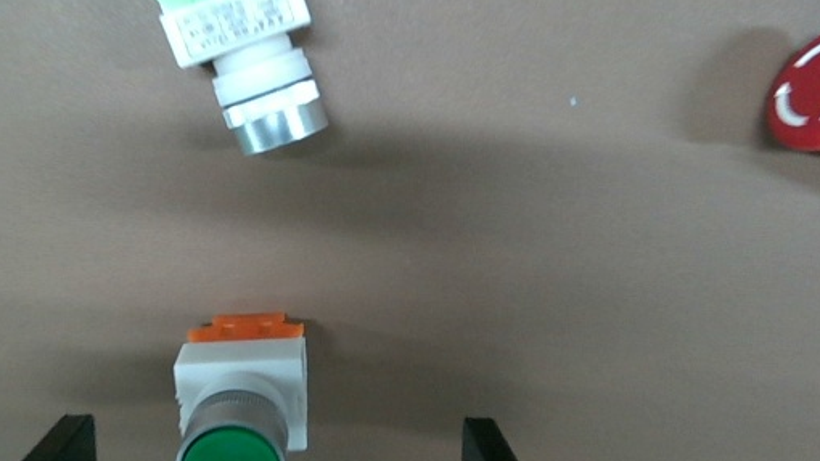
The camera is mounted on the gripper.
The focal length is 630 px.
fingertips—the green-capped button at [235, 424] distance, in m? Around 0.015 metres.
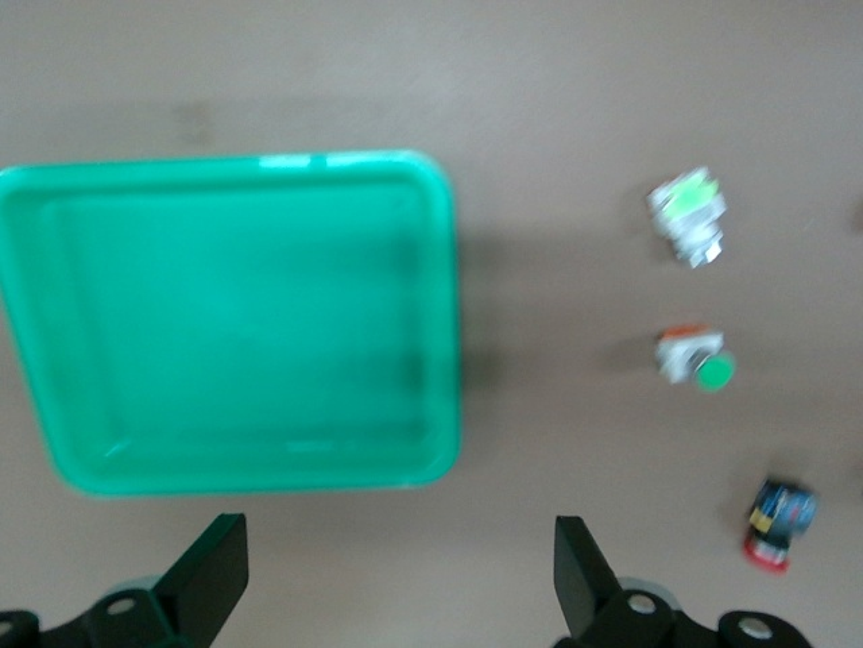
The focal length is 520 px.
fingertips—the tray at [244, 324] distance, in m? Around 0.303 metres.
